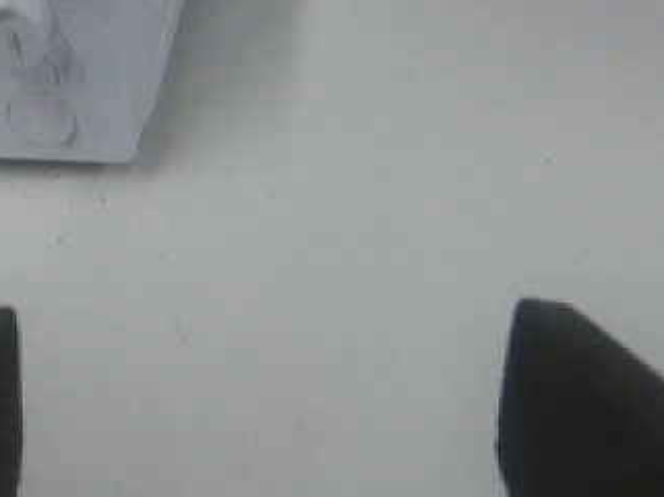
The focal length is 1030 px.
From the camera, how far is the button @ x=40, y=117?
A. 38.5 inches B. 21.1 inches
B
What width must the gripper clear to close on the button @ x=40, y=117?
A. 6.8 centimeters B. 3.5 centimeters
B
